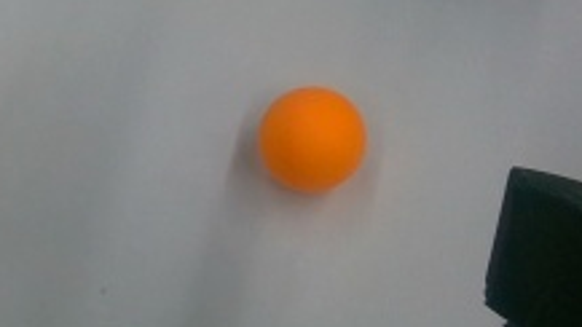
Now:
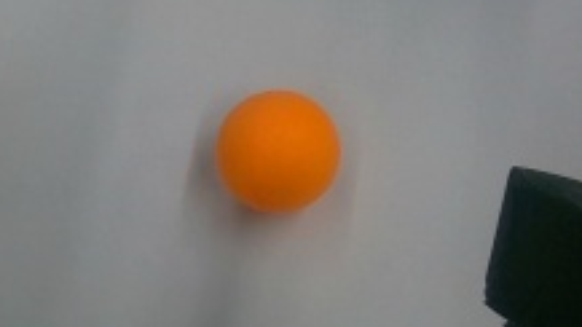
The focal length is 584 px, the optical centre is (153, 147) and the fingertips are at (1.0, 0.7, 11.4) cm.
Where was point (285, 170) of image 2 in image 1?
[314, 160]
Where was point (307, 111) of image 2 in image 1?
[338, 106]
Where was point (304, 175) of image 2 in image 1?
[331, 165]
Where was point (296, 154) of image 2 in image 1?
[325, 146]
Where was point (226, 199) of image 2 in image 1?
[260, 188]
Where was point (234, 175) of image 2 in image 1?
[269, 166]
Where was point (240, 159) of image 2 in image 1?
[274, 151]
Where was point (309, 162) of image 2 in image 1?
[337, 153]
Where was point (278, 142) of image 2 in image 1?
[309, 135]
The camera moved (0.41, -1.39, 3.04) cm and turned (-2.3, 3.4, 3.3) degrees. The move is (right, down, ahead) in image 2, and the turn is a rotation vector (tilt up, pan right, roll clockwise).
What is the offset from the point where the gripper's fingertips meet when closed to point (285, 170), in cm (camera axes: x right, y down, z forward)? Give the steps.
Same point in image 1: (314, 160)
Lens distortion: small
With the camera's turn undone = (314, 160) rotated by (2.3, -3.4, -3.3) degrees = (277, 128)
Disparity in y = 128 - 170 = -42 px
Pixels from centre = 128 - 147 = -19 px
Depth = (focal length * move down - pixels from centre * move ahead) / disparity = (584 * (-1.39) - (-19) * 3.04) / (-42) = (-811.76 - (-57.76)) / (-42) = -754 / (-42) = 18.0 cm
Right of the camera = (x - centre x) * depth / focal length = (285 - 153) * 18.0 / 584 = 4.1 cm
Down from the camera = (y - centre y) * depth / focal length = (170 - 147) * 18.0 / 584 = 0.7 cm
From the fingertips = (right, down, depth) - fingertips = (4.1, 0.7, 18.0) - (1.0, 0.7, 11.4) = (3.1, 0.0, 6.6) cm
Between the fingers? no
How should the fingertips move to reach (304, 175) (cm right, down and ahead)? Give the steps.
Same point in image 1: (331, 165)
Lens distortion: small
With the camera's turn undone = (331, 165) rotated by (2.3, -3.4, -3.3) degrees = (294, 132)
Disparity in y = 132 - 175 = -43 px
Pixels from centre = 132 - 147 = -15 px
Depth = (focal length * move down - pixels from centre * move ahead) / disparity = (584 * (-1.39) - (-15) * 3.04) / (-43) = (-811.76 - (-45.6)) / (-43) = -766.16 / (-43) = 17.8 cm
Right of the camera = (x - centre x) * depth / focal length = (304 - 153) * 17.8 / 584 = 4.6 cm
Down from the camera = (y - centre y) * depth / focal length = (175 - 147) * 17.8 / 584 = 0.9 cm
From the fingertips = (right, down, depth) - fingertips = (4.6, 0.9, 17.8) - (1.0, 0.7, 11.4) = (3.6, 0.2, 6.4) cm
Between the fingers? no
